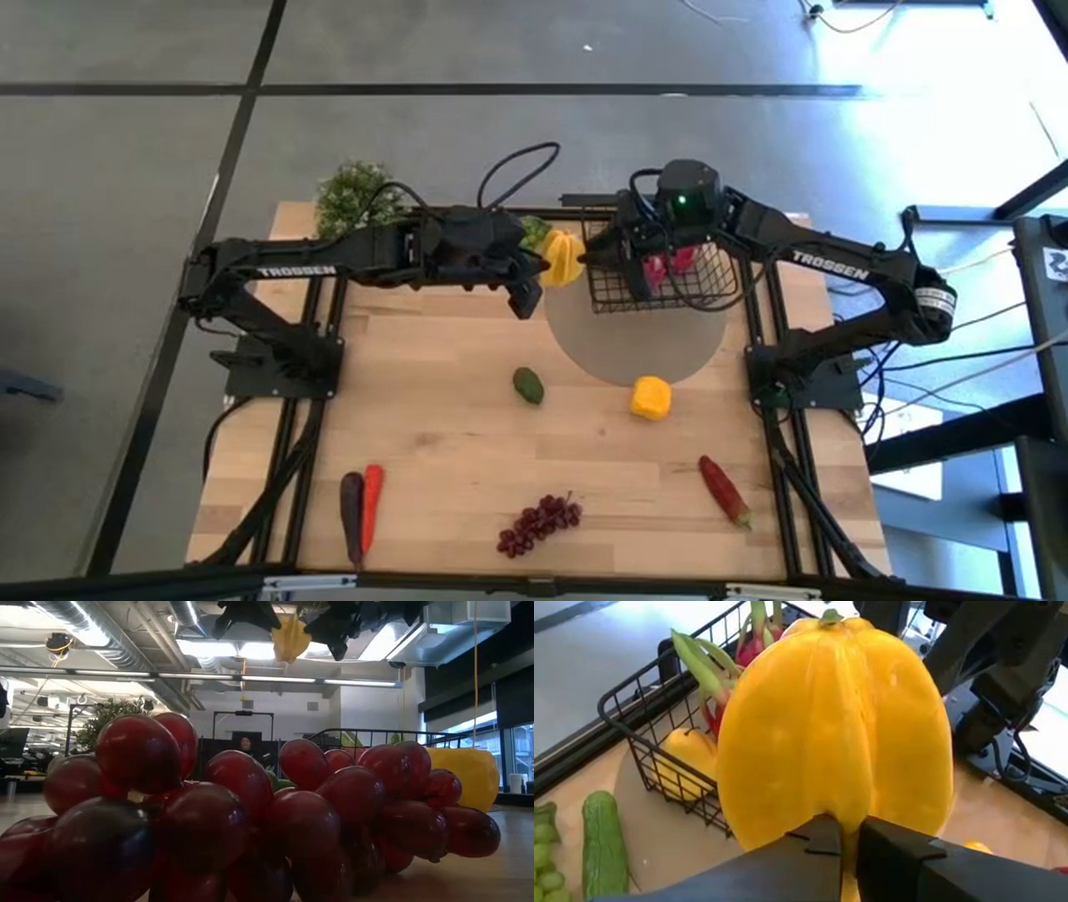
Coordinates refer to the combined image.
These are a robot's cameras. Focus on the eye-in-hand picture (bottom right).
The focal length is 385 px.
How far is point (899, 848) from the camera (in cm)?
7.1
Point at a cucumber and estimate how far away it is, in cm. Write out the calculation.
Location: (603, 844)
Edge pixels: (584, 846), (625, 845)
Span in the image = √((625 - 584)² + (846 - 845)²) = 41 px
Real span ≈ 3.6 cm
Distance from the camera = focal length × real span / span in the image = 385 × 3.6 / 41 = 33.8 cm
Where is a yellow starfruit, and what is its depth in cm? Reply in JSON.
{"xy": [837, 731], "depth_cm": 10.4}
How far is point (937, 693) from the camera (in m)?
0.119
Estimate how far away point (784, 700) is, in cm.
11.0
